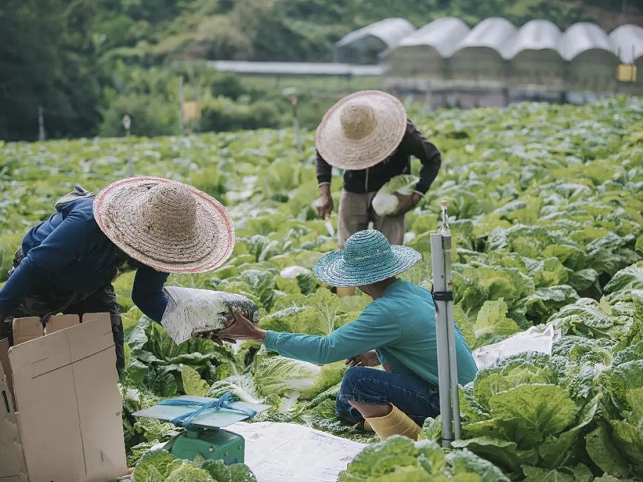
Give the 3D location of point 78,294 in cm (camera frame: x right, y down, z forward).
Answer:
(-103, 23, 334)

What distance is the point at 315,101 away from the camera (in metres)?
33.1

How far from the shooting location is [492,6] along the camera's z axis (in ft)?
144

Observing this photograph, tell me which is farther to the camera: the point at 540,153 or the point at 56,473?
the point at 540,153

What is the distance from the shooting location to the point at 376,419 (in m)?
3.10

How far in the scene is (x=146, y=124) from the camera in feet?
103

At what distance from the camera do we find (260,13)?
41.5 m

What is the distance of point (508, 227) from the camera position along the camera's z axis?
6290 millimetres

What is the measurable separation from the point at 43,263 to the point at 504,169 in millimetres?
6909

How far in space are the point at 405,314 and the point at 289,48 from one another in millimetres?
40652

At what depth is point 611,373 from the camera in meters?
2.73

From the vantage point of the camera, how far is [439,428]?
8.80ft

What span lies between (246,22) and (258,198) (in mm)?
33613

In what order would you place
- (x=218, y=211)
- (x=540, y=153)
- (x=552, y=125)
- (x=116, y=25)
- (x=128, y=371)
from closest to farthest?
1. (x=218, y=211)
2. (x=128, y=371)
3. (x=540, y=153)
4. (x=552, y=125)
5. (x=116, y=25)

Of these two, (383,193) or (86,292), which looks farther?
(383,193)

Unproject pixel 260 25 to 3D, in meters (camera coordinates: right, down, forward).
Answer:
(-3.19, -11.35, 41.52)

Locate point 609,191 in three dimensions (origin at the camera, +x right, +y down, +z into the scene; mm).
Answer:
(2622, -455, 7228)

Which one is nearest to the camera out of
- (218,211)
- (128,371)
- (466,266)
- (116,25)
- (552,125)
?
(218,211)

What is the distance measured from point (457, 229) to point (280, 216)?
1877mm

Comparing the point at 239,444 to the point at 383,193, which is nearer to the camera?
the point at 239,444

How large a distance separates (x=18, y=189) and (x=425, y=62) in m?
24.2

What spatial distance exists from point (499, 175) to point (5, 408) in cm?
666

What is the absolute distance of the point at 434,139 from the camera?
41.4 ft
